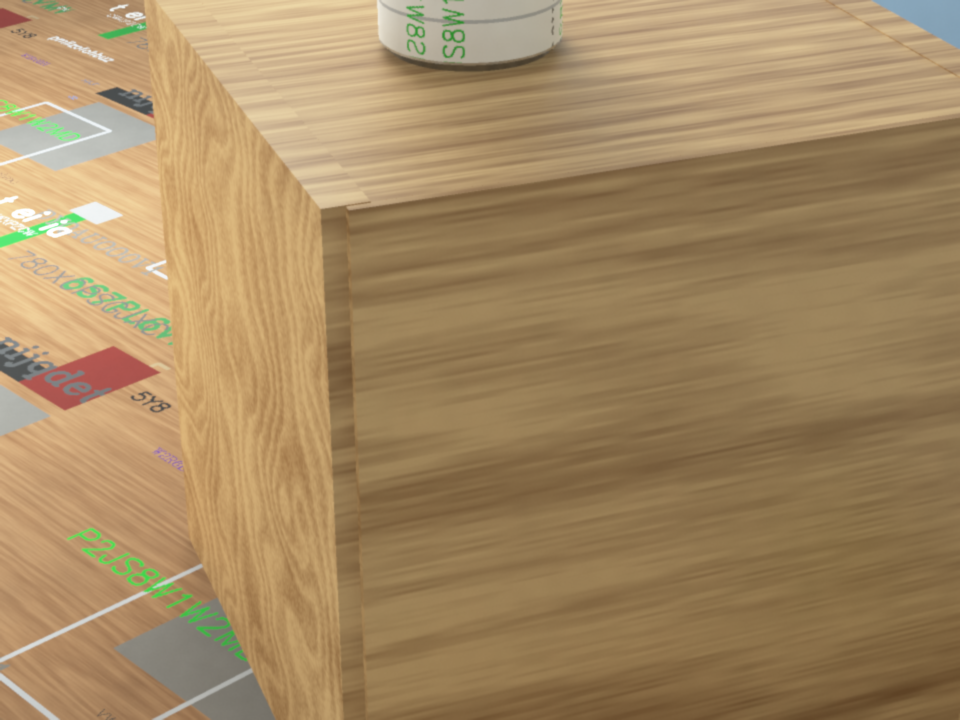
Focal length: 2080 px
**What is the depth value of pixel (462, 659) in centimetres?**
about 78.9 cm

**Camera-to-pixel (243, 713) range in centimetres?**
about 91.6 cm

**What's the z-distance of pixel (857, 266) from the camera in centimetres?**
about 77.6 cm

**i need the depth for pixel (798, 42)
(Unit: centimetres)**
about 84.0 cm

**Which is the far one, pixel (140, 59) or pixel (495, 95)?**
pixel (140, 59)

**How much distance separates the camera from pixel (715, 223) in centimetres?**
about 74.5 cm

